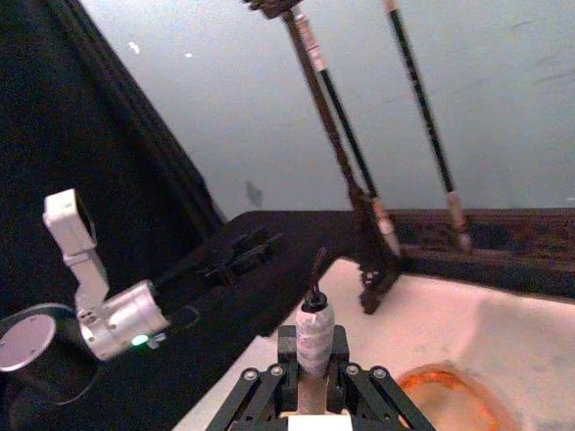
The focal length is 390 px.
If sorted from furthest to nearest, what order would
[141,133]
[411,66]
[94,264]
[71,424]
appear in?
[141,133]
[71,424]
[94,264]
[411,66]

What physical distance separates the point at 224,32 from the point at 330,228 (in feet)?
1.25

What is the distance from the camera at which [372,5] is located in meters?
0.46

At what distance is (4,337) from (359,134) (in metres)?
0.51

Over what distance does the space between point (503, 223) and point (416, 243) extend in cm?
9.9

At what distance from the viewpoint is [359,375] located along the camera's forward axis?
0.13 metres

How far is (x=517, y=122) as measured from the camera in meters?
0.43

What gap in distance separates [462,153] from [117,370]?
606mm

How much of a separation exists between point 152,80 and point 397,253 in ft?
2.41

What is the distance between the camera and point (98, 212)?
90.8cm

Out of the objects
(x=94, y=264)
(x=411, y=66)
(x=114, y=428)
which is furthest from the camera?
(x=114, y=428)

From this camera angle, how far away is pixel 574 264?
30.4 centimetres

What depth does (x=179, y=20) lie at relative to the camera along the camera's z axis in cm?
70.8

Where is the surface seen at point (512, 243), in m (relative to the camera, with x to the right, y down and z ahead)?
(0.198, 0.025, 0.333)

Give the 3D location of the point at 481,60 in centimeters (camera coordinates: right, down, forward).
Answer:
(21.4, -17.1, 41.8)

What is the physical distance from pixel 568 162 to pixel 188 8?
630 millimetres

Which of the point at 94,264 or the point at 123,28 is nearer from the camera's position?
the point at 94,264

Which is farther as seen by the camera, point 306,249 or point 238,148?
point 238,148

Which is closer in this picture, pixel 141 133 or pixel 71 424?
pixel 71 424

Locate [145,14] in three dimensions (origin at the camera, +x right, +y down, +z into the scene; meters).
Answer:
(-0.282, -0.401, 0.765)

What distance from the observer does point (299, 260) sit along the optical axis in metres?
0.63

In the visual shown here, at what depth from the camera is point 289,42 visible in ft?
1.90

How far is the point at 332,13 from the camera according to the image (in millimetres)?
503
